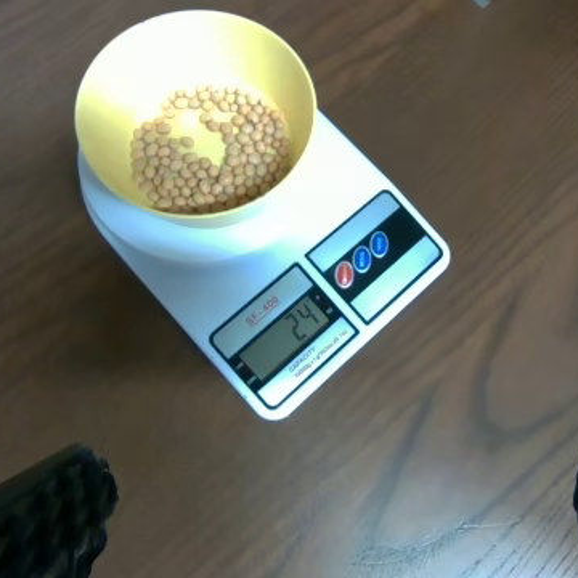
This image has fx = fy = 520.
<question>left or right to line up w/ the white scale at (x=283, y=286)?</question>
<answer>I'm going with left.</answer>
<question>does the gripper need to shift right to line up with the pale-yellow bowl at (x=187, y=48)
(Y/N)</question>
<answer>N</answer>
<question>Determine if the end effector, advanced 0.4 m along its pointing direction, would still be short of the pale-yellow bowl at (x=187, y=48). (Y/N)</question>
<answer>N</answer>
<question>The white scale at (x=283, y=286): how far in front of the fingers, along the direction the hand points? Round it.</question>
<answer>8 in along the approach axis.</answer>
